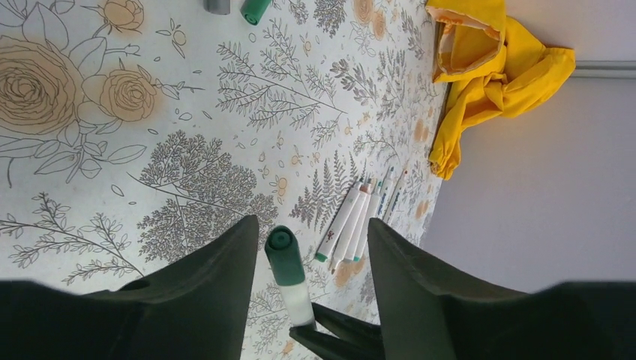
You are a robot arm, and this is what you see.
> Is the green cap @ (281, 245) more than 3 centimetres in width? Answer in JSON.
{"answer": false}
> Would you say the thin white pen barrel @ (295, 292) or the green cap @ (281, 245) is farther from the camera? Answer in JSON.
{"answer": "thin white pen barrel"}
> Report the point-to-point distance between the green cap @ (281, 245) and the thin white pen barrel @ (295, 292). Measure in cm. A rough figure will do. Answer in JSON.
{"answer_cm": 4}
